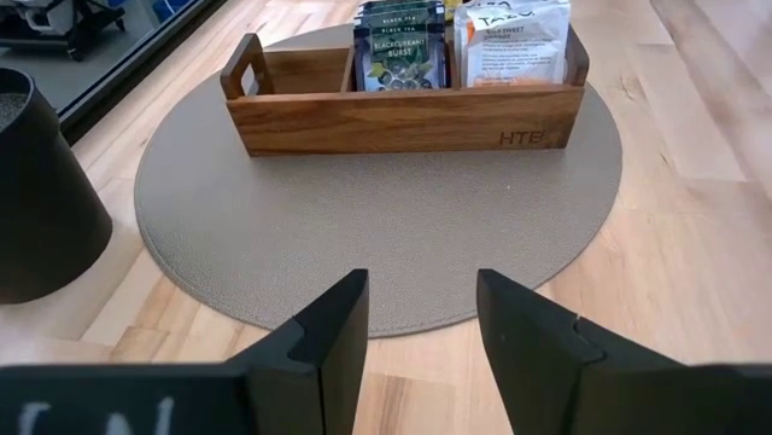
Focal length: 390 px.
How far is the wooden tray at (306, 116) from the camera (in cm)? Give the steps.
Real size: about 23.8 cm
Opposite edges: (226, 95), (583, 89)
Size in the image = sqrt((583 - 226)^2 + (95 - 89)^2) = 357 px
Distance = focal length * real size / size in the image = 390 * 23.8 / 357 = 26.0 cm
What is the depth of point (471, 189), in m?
0.265
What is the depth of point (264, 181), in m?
0.284
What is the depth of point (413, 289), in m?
0.218
